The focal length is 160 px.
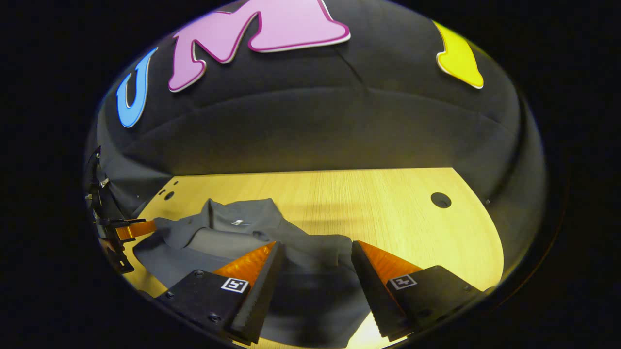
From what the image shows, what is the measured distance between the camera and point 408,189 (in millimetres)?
300

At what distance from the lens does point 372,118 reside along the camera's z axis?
25.3 centimetres

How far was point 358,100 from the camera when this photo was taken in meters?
0.225

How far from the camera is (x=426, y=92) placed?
0.594ft

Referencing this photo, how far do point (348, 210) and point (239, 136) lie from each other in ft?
0.938

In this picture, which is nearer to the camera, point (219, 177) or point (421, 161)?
point (421, 161)

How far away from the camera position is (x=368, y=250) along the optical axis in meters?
0.117

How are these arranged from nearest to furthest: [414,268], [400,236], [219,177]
[414,268], [400,236], [219,177]

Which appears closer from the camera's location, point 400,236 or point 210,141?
point 400,236

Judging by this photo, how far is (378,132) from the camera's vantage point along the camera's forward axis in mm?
277

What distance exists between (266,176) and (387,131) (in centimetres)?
32.4

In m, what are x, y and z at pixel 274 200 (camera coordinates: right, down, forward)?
(-0.082, 0.056, 0.337)

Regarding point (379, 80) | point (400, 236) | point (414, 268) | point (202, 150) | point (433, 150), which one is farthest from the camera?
point (202, 150)

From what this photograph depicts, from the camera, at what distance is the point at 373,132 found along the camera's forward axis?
0.915 ft

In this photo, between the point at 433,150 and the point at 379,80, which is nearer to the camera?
the point at 379,80

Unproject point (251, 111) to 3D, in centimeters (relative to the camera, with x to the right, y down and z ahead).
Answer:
(-11.3, -14.3, 25.0)

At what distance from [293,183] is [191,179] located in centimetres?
41.8

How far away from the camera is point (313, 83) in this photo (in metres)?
0.205

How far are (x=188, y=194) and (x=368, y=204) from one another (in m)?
0.528

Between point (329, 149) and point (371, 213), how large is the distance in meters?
0.174

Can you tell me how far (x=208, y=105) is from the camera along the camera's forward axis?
0.228 metres

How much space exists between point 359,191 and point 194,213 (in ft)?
1.398

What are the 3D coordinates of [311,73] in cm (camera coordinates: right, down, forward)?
(0.0, -18.5, 19.0)
